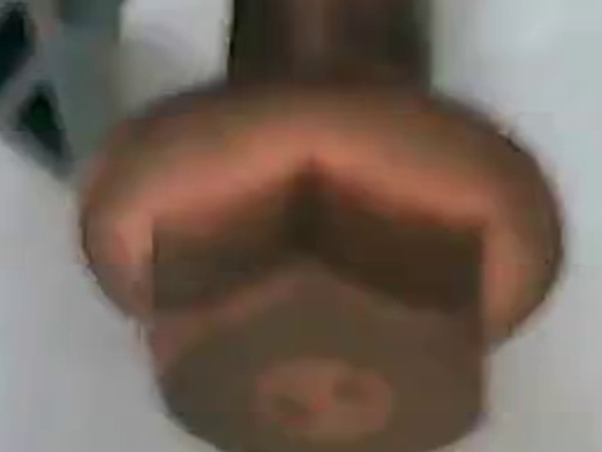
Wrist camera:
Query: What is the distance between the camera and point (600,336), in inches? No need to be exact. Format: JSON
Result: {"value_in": 5}
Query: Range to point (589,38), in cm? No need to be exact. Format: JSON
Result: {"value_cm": 11}
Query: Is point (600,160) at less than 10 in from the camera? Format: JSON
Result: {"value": true}
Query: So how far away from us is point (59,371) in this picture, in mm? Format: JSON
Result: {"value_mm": 122}
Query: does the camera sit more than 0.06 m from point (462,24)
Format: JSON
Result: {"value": true}
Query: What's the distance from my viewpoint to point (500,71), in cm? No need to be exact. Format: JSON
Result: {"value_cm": 11}
